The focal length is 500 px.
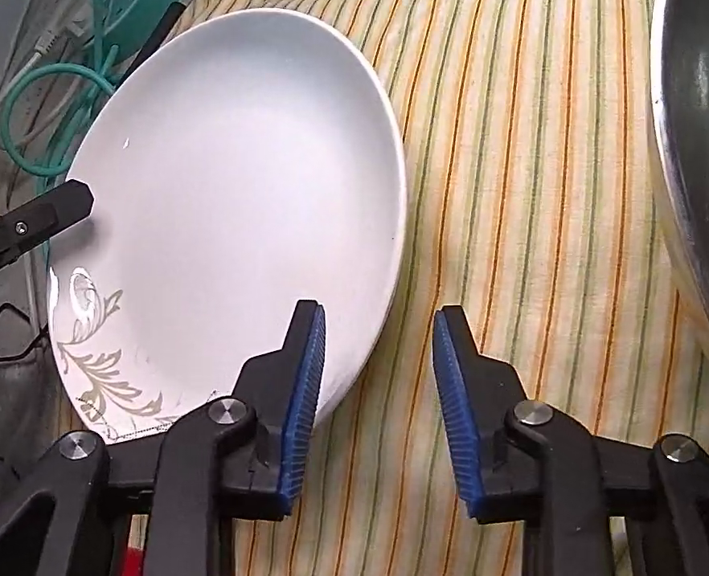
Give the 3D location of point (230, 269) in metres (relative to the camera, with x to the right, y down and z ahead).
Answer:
(-0.047, -0.006, 0.186)

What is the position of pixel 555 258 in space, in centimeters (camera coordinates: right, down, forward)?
(5.7, -0.7, 13.4)

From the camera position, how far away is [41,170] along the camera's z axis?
0.29 m

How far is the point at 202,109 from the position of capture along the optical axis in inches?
7.64

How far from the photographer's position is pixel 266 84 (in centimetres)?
17.7

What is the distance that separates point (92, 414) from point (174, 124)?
12.9 cm

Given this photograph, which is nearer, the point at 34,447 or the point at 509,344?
the point at 509,344

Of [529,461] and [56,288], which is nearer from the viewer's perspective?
[529,461]

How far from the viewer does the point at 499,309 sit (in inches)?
5.52

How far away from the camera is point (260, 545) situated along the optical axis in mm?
168

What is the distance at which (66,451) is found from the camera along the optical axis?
7.0 centimetres

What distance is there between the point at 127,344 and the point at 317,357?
0.416 feet

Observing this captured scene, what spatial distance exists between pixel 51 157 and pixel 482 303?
0.37 m

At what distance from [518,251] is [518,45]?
7.4cm

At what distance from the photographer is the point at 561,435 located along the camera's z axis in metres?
0.08

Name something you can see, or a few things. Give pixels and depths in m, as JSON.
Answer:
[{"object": "striped towel", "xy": [530, 134], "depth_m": 0.143}]

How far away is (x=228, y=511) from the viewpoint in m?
0.07
